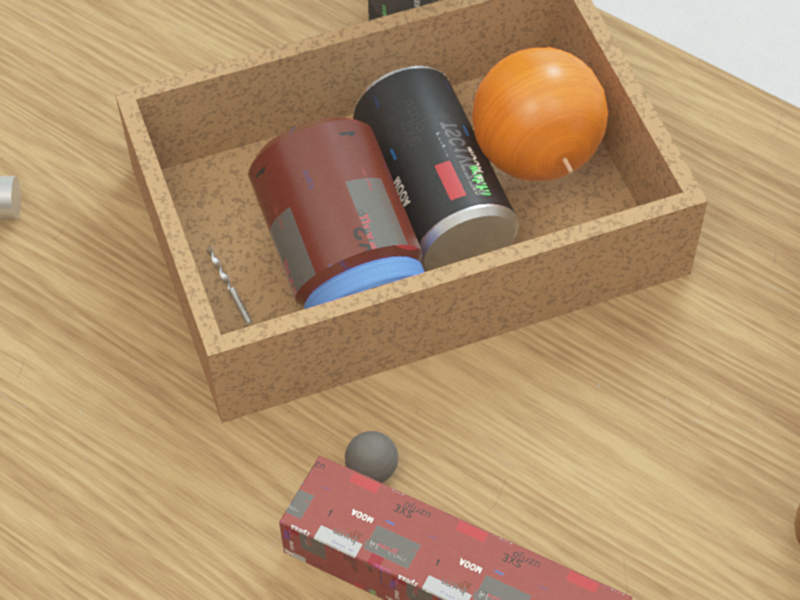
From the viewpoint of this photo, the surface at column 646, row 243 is 100.0 cm away.
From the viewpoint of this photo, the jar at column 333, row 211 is 96.4 cm away.
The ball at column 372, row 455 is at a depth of 94.9 cm.
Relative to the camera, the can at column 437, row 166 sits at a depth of 101.0 cm.
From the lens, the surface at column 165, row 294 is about 104.5 cm away.
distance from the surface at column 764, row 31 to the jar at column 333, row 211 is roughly 131.4 cm
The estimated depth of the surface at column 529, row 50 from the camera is 101.6 cm.
